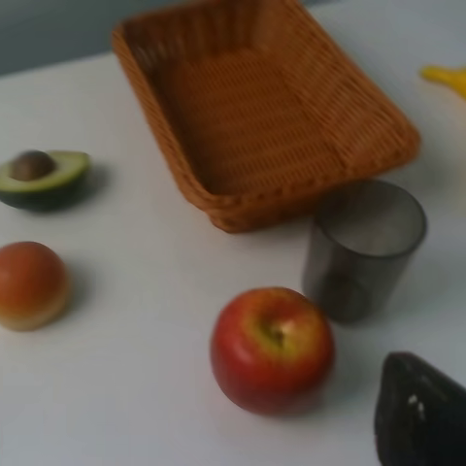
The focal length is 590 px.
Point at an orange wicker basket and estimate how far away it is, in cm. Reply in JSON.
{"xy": [391, 127], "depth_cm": 49.4}
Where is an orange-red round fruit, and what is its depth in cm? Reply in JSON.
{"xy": [23, 283], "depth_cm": 42.5}
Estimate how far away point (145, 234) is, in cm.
51.2
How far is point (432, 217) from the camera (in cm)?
51.5
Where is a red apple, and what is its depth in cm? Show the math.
Location: (272, 348)
Edge pixels: (272, 287), (272, 415)
Size in pixels = 415 − 287 = 128 px
Actual size ≈ 8.0 cm
Depth = focal length × actual size / size in pixels = 590 × 8.0 / 128 = 36.9 cm
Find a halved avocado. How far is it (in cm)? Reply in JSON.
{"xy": [39, 177], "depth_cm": 50.4}
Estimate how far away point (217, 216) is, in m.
0.445
